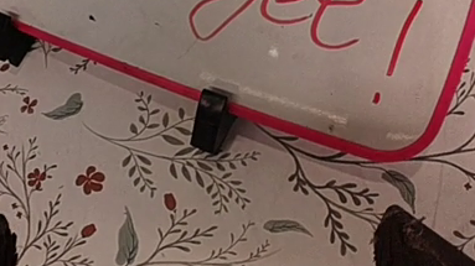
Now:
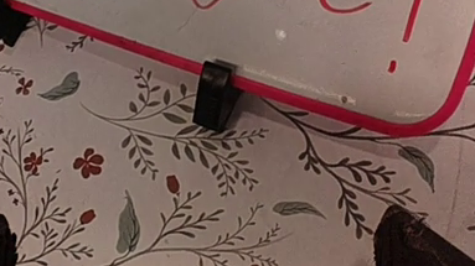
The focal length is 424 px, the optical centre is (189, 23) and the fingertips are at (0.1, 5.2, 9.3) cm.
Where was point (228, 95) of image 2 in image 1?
[223, 120]
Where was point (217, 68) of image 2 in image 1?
[214, 96]
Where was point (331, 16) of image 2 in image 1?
[321, 51]
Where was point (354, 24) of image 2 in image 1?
[342, 58]
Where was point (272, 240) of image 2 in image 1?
[262, 255]
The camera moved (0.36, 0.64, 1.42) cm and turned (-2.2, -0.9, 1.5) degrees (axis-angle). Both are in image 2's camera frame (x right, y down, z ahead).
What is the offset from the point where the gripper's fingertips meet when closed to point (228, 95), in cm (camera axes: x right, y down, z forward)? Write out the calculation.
Same point in image 1: (223, 120)
Lens distortion: small
Corrected for the turn = (223, 120) rotated by (2.2, 0.9, -1.5) degrees = (232, 102)
Shift in y = 102 - 95 = 7 px, too small to triangulate
Estimated depth ~ 18.9 cm
Right of the camera = (x - centre x) * depth / focal length = (228 - 189) * 18.9 / 424 = 1.7 cm
Down from the camera = (y - centre y) * depth / focal length = (95 - 23) * 18.9 / 424 = 3.2 cm
Offset = (right, down, depth) - fingertips = (1.7, 3.2, 18.9) - (0.1, 5.2, 9.3) = (1.6, -2.0, 9.6) cm
Between the fingers? no
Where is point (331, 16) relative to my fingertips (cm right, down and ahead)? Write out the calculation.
Same point in image 1: (321, 51)
Lens distortion: small
Corrected for the turn = (321, 51) rotated by (2.2, 0.9, -1.5) degrees = (329, 31)
Shift in y = 31 - 16 = 15 px
Pixels from centre = 31 - 23 = 8 px
Depth = (focal length * move down - pixels from centre * move ahead) / shift = (424 * 0.64 - 8 * 1.42) / 15 = (271.36 - 11.36) / 15 = 260 / 15 = 17.3 cm
Right of the camera ~ 6.0 cm
Down from the camera ~ -0.3 cm
Offset = (right, down, depth) - fingertips = (6.0, -0.3, 17.3) - (0.1, 5.2, 9.3) = (5.9, -5.5, 8.0) cm
Between the fingers? no
